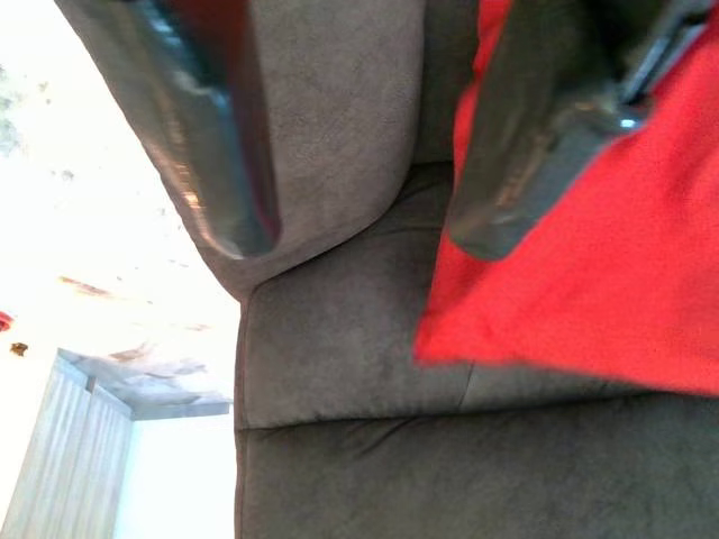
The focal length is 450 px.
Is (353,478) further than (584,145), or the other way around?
(353,478)

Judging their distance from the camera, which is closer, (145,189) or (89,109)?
(89,109)

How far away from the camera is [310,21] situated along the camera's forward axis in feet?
1.031

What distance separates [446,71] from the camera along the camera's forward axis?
0.459 m

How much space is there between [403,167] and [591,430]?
377mm

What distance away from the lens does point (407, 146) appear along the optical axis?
502 millimetres

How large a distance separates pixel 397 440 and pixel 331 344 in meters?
0.133

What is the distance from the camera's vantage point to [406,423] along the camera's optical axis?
51.8 centimetres

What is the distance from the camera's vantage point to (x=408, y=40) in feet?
1.272

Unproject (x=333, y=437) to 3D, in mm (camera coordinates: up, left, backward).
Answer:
(-194, 33, -512)

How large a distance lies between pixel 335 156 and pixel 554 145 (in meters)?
0.382

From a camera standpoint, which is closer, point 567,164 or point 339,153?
point 567,164

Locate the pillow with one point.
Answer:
(583,281)

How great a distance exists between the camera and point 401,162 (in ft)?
1.692

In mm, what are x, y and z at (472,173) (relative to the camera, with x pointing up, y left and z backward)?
(19, -22, -85)

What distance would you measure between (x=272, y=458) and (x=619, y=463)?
15.45 inches

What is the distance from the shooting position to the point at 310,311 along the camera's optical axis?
53.6 cm

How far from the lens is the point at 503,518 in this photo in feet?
1.524
